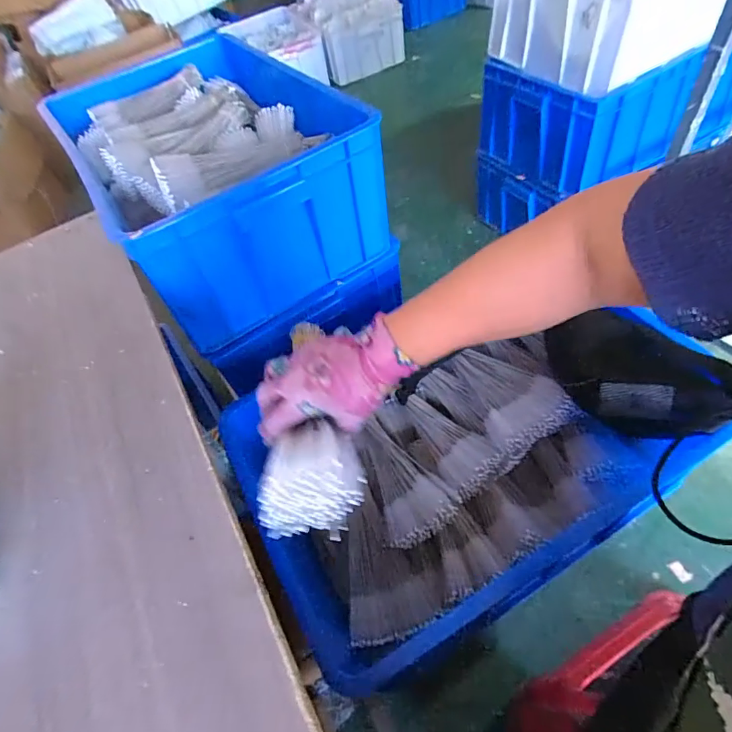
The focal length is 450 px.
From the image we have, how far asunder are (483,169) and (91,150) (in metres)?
0.987

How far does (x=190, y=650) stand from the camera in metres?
0.315

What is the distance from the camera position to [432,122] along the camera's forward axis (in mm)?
1680

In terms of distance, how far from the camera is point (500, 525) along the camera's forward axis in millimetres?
624

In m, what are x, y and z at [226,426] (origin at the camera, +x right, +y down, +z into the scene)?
(-0.197, 0.086, 0.636)

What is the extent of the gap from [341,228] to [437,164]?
1089mm

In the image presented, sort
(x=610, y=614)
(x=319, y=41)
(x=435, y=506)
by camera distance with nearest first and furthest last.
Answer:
(x=435, y=506), (x=610, y=614), (x=319, y=41)

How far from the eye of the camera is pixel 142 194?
736 millimetres

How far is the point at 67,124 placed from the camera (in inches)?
33.80

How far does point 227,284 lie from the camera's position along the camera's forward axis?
0.681m

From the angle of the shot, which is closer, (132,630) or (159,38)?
(132,630)

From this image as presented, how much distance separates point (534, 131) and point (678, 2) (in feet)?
1.146

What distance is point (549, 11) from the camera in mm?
1072

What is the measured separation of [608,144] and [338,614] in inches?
44.28

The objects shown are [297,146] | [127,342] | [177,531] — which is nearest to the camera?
[177,531]

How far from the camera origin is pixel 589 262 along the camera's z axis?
302 millimetres

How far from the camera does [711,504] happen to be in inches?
37.45

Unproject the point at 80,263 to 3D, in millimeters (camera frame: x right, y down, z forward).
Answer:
(-384, -138, 607)

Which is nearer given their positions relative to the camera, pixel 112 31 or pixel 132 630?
pixel 132 630

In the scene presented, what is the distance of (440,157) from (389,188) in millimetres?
223

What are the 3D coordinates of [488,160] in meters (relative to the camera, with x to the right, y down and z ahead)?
(0.347, -0.581, 1.276)

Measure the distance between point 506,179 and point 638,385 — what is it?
2.986 feet

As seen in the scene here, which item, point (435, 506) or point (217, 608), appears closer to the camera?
point (217, 608)
